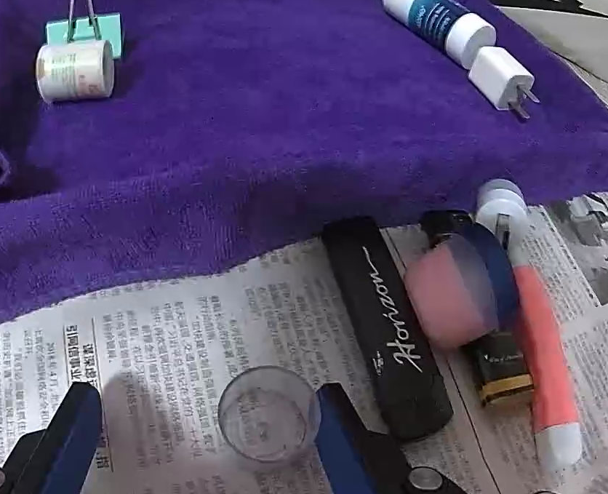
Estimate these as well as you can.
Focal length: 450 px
1. Let me know the depth of the purple towel seen at (x=251, y=137). (in millimetres) Roughly is fine. Number only.
185
2. What's the distance to the green binder clip seen at (x=85, y=24) from the camera position (millimetres)? Roughly is fine. Number only.
194
3. Distance of the dark box seen at (x=502, y=369) from the lens (millimetres)? Roughly is fine. Number only.
136
4. How far away from the viewer does the coral pen-like tube seen at (x=545, y=340) sit (millimetres)? Roughly is fine. Number only.
144
5. From the camera's point of view, is the black Horizon case seen at (x=389, y=329) more than 57 millimetres away?
Yes
6. camera to the white charger plug seen at (x=503, y=78) distance pls
(in millimetres) Roughly is fine. Number only.
227
7. The small white jar seen at (x=74, y=71) — depth (millimetres)? Roughly is fine. Number only.
166
8. If I'm looking through this camera, how far away is the blue-and-white bottle seen at (x=436, y=20) (millimetres)? Roughly is fine. Number only.
249
